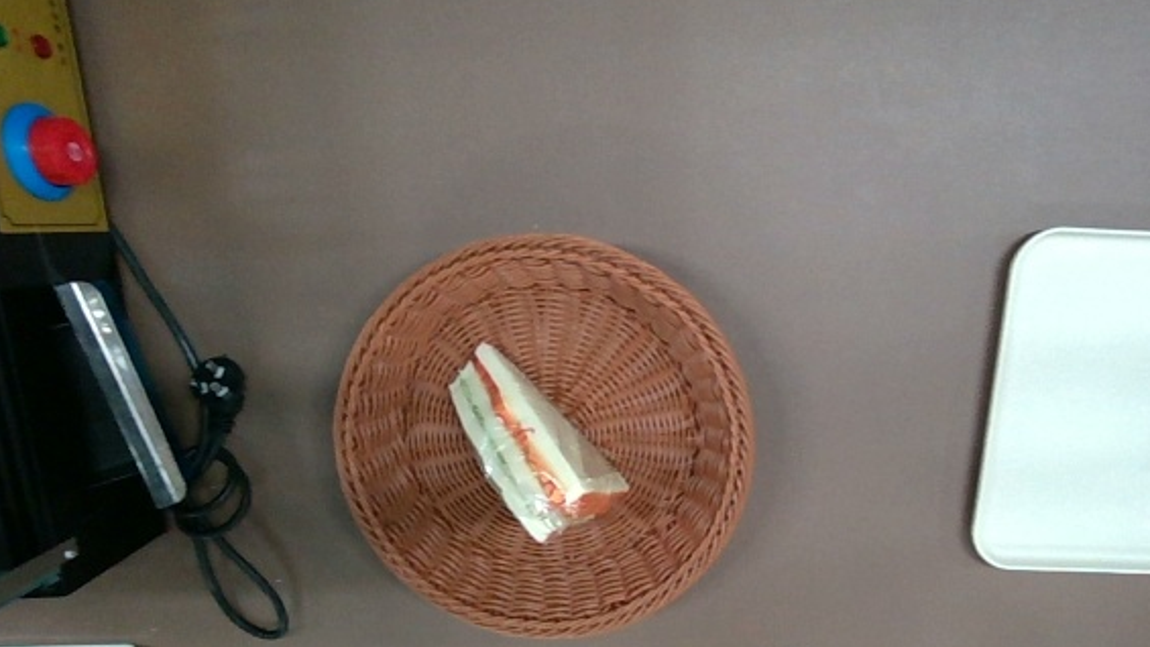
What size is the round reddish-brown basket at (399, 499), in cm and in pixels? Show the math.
Real size: about 29.3 cm
Edges: (334, 436), (754, 436)
Size in the image = 754 - 334 = 420 px
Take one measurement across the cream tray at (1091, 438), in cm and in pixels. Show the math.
Real size: about 26.8 cm
Edges: (1132, 572), (1142, 232)
Size in the image = sqrt((1142 - 1132)^2 + (572 - 232)^2) = 340 px
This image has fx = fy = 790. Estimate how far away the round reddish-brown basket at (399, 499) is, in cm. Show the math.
Distance from the camera = focal length * real size / size in the image = 790 * 29.3 / 420 = 55.1 cm
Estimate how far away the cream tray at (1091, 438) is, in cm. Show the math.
Distance from the camera = focal length * real size / size in the image = 790 * 26.8 / 340 = 62.3 cm
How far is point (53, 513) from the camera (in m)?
0.500
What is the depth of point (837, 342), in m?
0.592
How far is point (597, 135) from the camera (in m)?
0.558
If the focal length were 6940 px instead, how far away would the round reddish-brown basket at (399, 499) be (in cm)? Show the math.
Distance from the camera = focal length * real size / size in the image = 6940 * 29.3 / 420 = 484.1 cm
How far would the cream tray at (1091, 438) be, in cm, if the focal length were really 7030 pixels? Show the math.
Distance from the camera = focal length * real size / size in the image = 7030 * 26.8 / 340 = 554.1 cm
